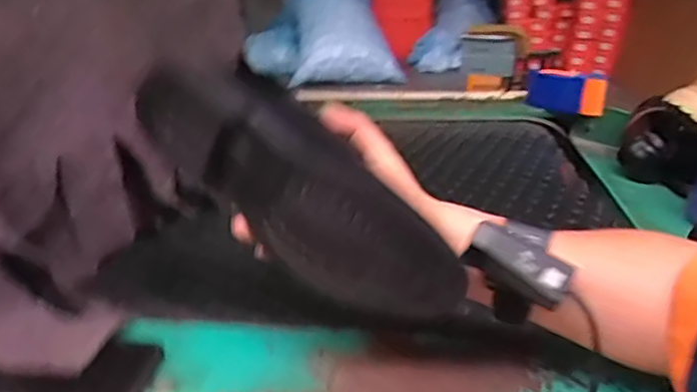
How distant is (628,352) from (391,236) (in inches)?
7.10

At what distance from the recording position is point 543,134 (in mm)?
1106

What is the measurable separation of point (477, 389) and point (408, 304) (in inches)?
3.89

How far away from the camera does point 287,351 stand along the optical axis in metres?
0.485

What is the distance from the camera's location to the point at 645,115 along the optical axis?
966 mm

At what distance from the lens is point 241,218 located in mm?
443

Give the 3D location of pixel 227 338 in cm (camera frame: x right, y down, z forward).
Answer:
(-10.3, 12.2, 49.9)

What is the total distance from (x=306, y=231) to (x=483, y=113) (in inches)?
32.72

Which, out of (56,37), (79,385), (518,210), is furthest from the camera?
(518,210)

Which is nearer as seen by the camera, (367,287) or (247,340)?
(367,287)

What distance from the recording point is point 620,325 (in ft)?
1.265

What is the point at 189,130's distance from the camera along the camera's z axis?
0.435 m

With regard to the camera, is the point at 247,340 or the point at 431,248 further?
the point at 247,340

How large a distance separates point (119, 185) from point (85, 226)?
5.7 centimetres

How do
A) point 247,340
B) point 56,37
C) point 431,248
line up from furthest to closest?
point 56,37 > point 247,340 > point 431,248

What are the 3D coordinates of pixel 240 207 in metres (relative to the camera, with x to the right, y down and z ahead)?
(-0.081, 0.008, 0.439)

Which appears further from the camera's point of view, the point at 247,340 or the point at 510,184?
the point at 510,184

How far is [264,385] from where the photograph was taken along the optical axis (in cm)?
45.2

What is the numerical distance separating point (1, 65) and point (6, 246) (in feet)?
0.543

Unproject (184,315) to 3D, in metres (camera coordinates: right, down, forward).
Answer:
(-0.163, 0.119, 0.582)

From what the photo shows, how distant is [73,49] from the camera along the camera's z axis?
625 mm

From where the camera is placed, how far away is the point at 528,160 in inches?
36.71

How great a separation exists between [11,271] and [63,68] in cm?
22.9
